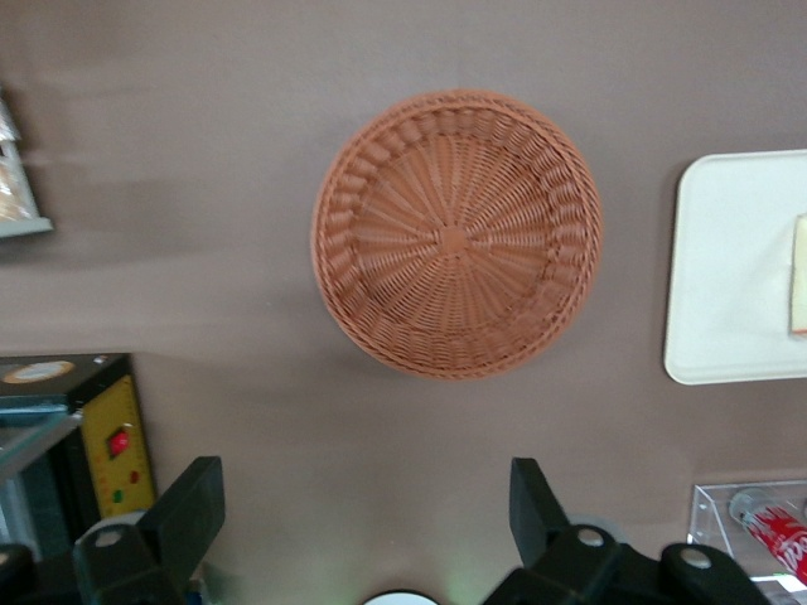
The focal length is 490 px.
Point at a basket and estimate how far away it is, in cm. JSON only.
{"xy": [458, 233], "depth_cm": 53.6}
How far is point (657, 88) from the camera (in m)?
0.513
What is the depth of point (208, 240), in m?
0.544
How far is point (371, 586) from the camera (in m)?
0.667
